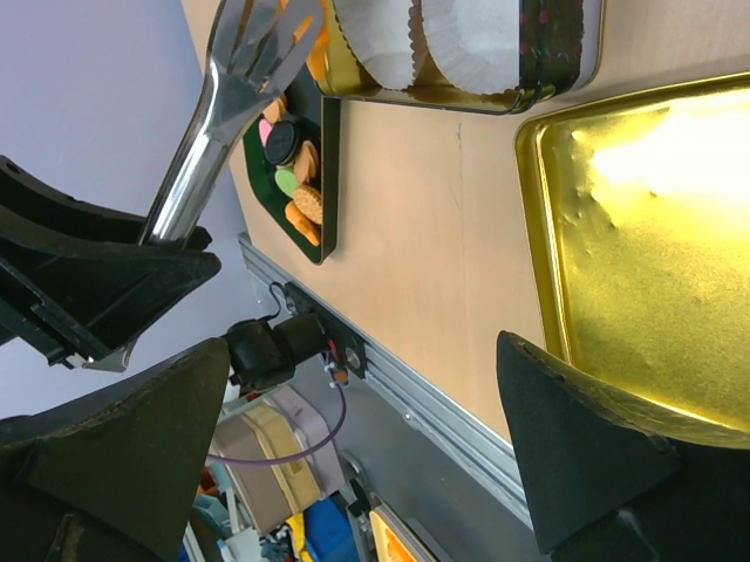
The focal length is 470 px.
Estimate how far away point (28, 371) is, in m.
0.74
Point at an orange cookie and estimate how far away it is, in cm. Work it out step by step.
Position in the image: (308, 199)
Edge pixels: (297, 188), (322, 213)
Apparent size = √((322 - 297)² + (213 - 188)²) = 35 px
True size ≈ 3.6 cm
Distance = focal length · true size / apparent size = 470 · 3.6 / 35 = 48.3 cm
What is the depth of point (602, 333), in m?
0.27
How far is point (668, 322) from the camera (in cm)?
23.4
